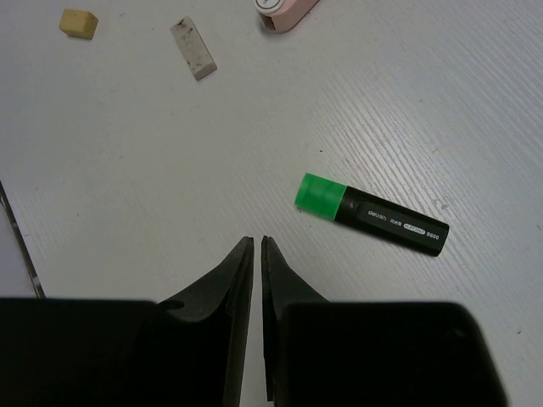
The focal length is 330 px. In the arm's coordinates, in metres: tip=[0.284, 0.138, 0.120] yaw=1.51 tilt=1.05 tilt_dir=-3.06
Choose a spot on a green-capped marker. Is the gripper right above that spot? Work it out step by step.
Green-capped marker: at (338, 203)
Spot straight below the gripper: (298, 251)
Gap right in the image ≈ 0.031 m
Gap up in the image ≈ 0.033 m
Image right, in the arm's axes = (cos(yaw), sin(yaw)) = (cos(1.51), sin(1.51)) = (0.061, 0.998)
Image up, in the arm's axes = (-sin(yaw), cos(yaw)) = (-0.998, 0.061)
Move = gap right × image right + gap up × image up = 0.031 × (0.061, 0.998) + 0.033 × (-0.998, 0.061) = (-0.031, 0.033) m
Goal = tip + move = (0.284, 0.138) + (-0.031, 0.033) = (0.253, 0.171) m
Distance to move = √((-0.031)² + 0.033²) = 0.045 m
Lined up (within 0.02 m)? 0.045 ≥ 0.02, so no
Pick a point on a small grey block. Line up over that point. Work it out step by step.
Small grey block: at (187, 37)
Spot straight below the gripper: (298, 251)
Gap right in the image ≈ -0.095 m
Gap up in the image ≈ 0.186 m
Image right, in the arm's axes = (cos(yaw), sin(yaw)) = (cos(1.51), sin(1.51)) = (0.061, 0.998)
Image up, in the arm's axes = (-sin(yaw), cos(yaw)) = (-0.998, 0.061)
Move = gap right × image right + gap up × image up = -0.095 × (0.061, 0.998) + 0.186 × (-0.998, 0.061) = (-0.191, -0.083) m
Goal = tip + move = (0.284, 0.138) + (-0.191, -0.083) = (0.093, 0.055) m
Distance to move = √((-0.191)² + (-0.083)²) = 0.208 m
Lined up to begin with (within 0.02 m)? 0.208 ≥ 0.02, so no
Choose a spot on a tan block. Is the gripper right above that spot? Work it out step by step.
Tan block: at (78, 23)
Spot straight below the gripper: (298, 251)
Gap right in the image ≈ -0.216 m
Gap up in the image ≈ 0.222 m
Image right, in the arm's axes = (cos(yaw), sin(yaw)) = (cos(1.51), sin(1.51)) = (0.061, 0.998)
Image up, in the arm's axes = (-sin(yaw), cos(yaw)) = (-0.998, 0.061)
Move = gap right × image right + gap up × image up = -0.216 × (0.061, 0.998) + 0.222 × (-0.998, 0.061) = (-0.235, -0.202) m
Goal = tip + move = (0.284, 0.138) + (-0.235, -0.202) = (0.049, -0.064) m
Distance to move = √((-0.235)² + (-0.202)²) = 0.310 m
Lined up (within 0.02 m)? 0.310 ≥ 0.02, so no
